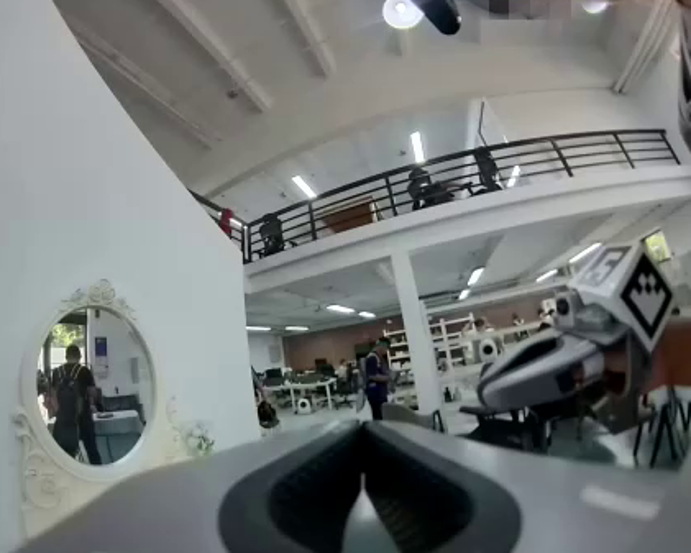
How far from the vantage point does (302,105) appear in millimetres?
4429

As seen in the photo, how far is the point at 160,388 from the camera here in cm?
84.8

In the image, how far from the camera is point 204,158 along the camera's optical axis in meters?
5.15

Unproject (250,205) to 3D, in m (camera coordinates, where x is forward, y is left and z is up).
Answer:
(6.199, 2.471, 1.866)

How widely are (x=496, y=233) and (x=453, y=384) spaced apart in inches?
83.63

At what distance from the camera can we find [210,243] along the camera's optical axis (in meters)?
1.46

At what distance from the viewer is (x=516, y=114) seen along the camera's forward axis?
3.54 meters

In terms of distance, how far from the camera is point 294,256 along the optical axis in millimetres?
3781

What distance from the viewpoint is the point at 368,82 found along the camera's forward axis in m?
4.07

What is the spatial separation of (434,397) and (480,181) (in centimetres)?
315.5

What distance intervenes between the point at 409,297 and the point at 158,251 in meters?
2.64

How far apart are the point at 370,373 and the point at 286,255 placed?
221.7cm

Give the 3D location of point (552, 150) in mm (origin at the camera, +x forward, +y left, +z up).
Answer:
(2897, -3074, 1986)

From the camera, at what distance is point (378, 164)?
5.68 m

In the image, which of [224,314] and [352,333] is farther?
[352,333]

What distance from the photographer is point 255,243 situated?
14.177 feet

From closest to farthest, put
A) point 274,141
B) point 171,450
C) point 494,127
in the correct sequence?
point 171,450 < point 494,127 < point 274,141

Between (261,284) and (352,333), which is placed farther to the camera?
(352,333)

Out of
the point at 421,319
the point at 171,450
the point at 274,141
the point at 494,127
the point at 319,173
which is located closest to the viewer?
the point at 171,450

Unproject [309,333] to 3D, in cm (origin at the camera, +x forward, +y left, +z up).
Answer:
(671.7, 101.1, -159.4)

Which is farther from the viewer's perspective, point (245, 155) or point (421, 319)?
point (245, 155)

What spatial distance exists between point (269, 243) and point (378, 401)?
3171mm

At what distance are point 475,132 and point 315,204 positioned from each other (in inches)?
145.96
